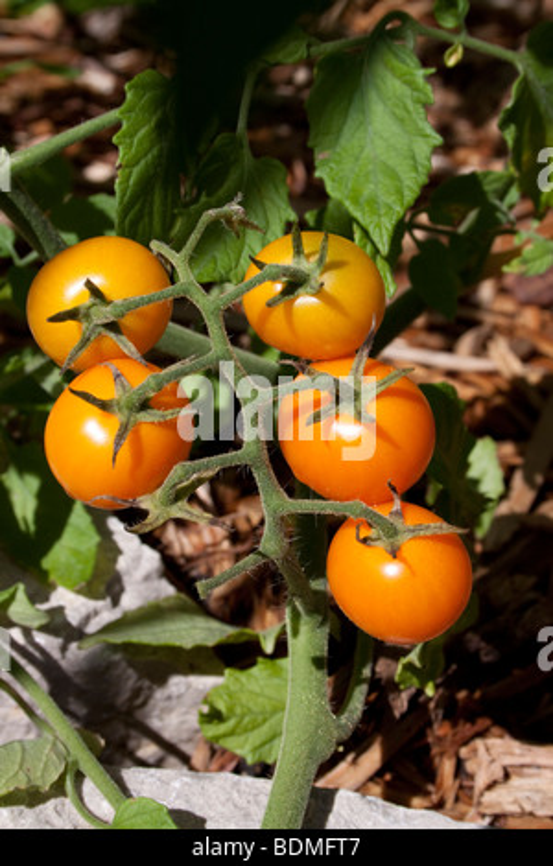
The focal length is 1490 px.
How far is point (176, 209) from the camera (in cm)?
30.5
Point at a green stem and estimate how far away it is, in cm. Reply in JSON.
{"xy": [303, 684], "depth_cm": 31.1}
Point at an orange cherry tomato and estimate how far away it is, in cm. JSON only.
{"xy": [358, 441], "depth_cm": 26.4}
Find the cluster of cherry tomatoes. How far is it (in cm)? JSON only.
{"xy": [305, 413], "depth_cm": 26.6}
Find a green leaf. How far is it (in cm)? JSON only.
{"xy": [373, 133], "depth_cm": 29.9}
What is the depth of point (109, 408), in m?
0.26
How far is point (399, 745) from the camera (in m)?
0.35
